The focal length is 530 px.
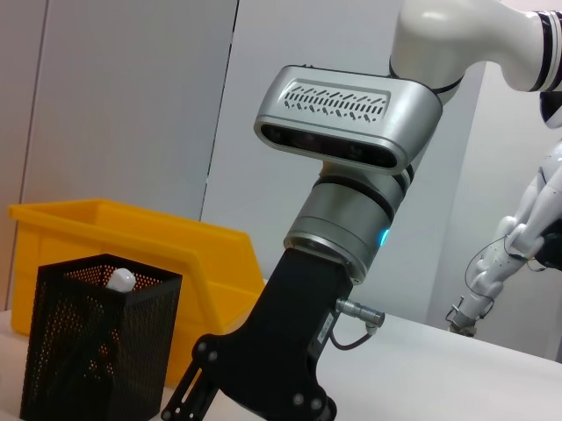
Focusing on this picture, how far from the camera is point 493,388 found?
1.964 ft

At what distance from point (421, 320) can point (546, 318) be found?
1976 millimetres

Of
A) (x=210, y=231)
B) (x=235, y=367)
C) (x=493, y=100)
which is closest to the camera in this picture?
(x=235, y=367)

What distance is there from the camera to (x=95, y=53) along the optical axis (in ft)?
1.962

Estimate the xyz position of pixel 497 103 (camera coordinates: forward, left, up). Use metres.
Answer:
(2.505, -1.032, 0.507)

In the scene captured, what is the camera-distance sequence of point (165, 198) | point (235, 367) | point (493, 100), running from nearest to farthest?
point (235, 367), point (165, 198), point (493, 100)

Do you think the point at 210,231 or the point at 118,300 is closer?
the point at 118,300

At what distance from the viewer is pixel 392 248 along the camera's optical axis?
85.2 cm

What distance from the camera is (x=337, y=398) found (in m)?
0.500

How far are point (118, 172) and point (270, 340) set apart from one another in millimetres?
448

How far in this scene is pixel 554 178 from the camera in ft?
5.881

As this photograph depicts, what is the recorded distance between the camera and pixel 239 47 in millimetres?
896

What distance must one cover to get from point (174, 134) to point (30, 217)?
1.142 feet

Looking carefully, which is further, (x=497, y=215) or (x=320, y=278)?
(x=497, y=215)

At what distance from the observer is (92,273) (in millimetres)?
413

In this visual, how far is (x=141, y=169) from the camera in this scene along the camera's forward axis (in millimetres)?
731

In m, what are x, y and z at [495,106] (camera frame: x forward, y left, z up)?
(2.507, -1.025, 0.495)

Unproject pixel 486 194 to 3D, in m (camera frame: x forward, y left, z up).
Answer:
(2.551, -1.003, 0.088)

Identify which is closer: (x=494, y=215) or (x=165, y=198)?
(x=165, y=198)

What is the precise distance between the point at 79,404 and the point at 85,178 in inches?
13.12

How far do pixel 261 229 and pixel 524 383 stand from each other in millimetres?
454

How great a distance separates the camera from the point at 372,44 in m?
0.835

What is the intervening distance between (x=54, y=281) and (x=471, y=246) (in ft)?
8.137
